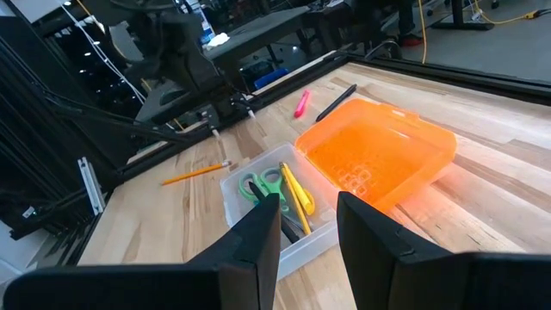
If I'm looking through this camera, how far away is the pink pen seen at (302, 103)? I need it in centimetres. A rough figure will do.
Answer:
About 65 centimetres.
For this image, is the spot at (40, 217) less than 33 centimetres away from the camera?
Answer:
No.
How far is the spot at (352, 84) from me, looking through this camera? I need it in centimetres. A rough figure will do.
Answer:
About 64 centimetres.
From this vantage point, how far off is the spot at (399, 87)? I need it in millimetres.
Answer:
About 533 millimetres.
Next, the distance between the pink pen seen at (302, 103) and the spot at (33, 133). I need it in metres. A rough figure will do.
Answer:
About 0.63 metres.
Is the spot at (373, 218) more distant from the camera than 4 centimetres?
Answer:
Yes.
